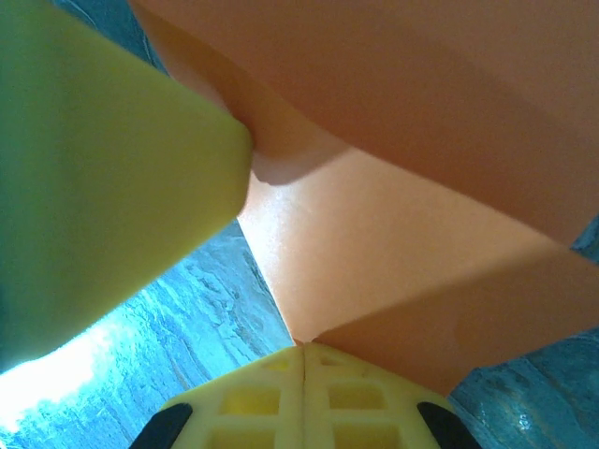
Give the depth of the point at [318, 395] relative to the camera.

The point at [318, 395] sits about 66 mm away.

how much behind the point at [562, 289] is the point at [125, 360]

The point at [125, 360] sits 75 mm further back.

Could you estimate how far the point at [515, 317] is from the camera?

I'd estimate 67 mm.

Quick check: how far is the point at [365, 217] from the point at [515, 317]?

roughly 33 mm

How far is the point at [403, 225] from where the picture was taken?

That's 70 mm.

Can you tell how far the point at [365, 217] is from the camera?

Roughly 74 mm from the viewpoint.

